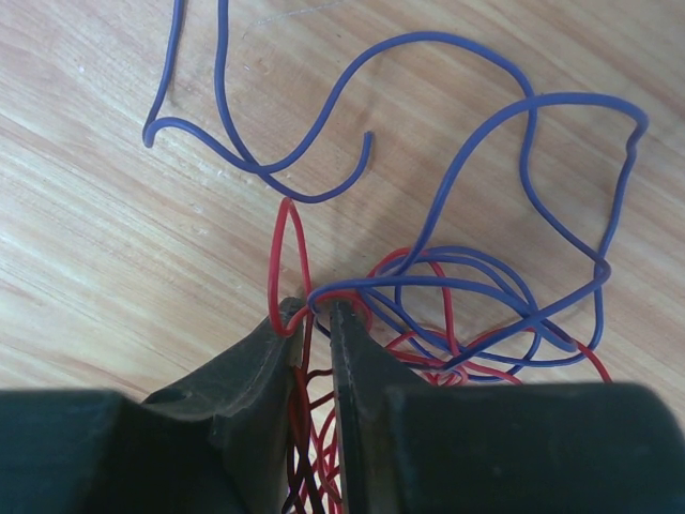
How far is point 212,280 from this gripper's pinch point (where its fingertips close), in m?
0.04

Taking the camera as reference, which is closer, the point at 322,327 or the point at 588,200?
the point at 588,200

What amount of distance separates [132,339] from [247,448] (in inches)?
4.99

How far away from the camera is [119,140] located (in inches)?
5.06

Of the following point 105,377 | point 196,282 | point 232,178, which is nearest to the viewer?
point 232,178

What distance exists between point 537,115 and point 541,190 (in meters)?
0.02

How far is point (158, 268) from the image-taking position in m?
0.15

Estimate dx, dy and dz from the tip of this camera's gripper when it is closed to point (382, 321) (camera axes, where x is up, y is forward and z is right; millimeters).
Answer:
(-4, 0, 21)

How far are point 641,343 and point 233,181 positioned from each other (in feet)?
0.43

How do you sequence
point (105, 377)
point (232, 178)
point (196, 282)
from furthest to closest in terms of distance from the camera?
point (105, 377), point (196, 282), point (232, 178)

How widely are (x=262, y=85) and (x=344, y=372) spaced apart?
7.3 centimetres

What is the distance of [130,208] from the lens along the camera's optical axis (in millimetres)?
141

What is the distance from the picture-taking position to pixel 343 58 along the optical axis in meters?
0.11

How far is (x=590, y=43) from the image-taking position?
100 mm

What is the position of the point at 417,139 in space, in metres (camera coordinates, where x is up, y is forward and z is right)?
(0.030, 0.117, 0.019)

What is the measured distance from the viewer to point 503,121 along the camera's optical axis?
0.365 ft

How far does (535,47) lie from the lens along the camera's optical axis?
0.10 m

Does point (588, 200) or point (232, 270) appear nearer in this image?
point (588, 200)

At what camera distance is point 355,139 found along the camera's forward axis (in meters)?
0.12

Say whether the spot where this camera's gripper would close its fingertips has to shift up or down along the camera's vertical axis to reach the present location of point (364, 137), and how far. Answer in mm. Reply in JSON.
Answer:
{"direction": "up", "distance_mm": 48}

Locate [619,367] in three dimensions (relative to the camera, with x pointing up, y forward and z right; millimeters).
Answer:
(-35, 147, 88)

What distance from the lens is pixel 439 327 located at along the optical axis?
148mm

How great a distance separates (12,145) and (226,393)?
0.11 meters

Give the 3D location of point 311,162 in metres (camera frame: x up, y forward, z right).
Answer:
(0.026, 0.124, -0.008)

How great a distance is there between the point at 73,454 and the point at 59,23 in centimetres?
12.1

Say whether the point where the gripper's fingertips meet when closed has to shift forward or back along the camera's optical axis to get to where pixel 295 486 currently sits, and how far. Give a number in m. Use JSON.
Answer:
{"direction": "back", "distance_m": 0.039}

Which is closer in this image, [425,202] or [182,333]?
[425,202]
